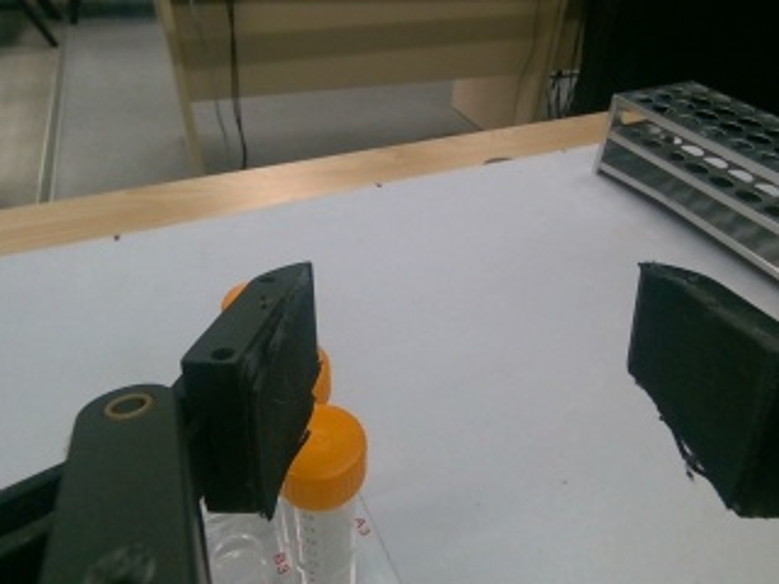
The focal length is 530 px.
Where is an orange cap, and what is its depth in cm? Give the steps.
Position in the image: (329, 465)
Edge pixels: (311, 510), (352, 413)
Apparent span = sqrt((352 - 311)^2 + (510 - 413)^2) = 105 px
Real span ≈ 2.2 cm
Distance from the camera = focal length * real span / apparent span = 530 * 2.2 / 105 = 11.1 cm
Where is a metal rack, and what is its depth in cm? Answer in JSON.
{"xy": [699, 139], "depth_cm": 39.1}
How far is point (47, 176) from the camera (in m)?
1.711
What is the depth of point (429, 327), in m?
0.319
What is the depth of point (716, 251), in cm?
40.3
